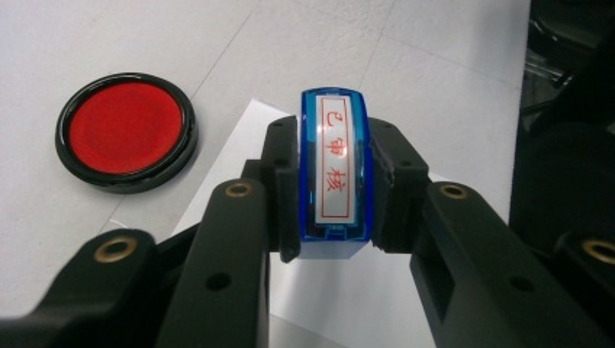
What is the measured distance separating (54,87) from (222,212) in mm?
181

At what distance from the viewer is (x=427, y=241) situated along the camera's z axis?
81mm

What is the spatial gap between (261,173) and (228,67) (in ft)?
0.46

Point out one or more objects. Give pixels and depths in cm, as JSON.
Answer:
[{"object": "blue rectangular stamp", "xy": [334, 174], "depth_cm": 9.6}]

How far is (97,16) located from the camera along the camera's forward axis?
208 mm

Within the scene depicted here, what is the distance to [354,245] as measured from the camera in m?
0.10

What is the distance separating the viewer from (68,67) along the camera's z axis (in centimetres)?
18.9

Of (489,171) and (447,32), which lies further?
(447,32)

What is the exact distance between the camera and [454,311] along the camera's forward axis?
64mm

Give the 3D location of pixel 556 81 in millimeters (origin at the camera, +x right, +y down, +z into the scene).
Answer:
(870, -323, 1092)

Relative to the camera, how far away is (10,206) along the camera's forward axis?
0.505 ft

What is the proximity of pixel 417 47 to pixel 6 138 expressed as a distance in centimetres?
25.8

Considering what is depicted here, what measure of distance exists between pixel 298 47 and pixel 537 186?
0.18m

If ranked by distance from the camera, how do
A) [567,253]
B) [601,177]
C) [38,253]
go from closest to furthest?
[567,253]
[38,253]
[601,177]

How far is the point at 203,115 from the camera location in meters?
0.19

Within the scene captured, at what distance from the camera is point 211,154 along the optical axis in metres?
0.18

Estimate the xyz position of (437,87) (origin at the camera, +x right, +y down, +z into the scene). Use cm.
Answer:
(8.9, -5.9, 21.4)

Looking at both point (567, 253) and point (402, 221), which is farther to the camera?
point (402, 221)
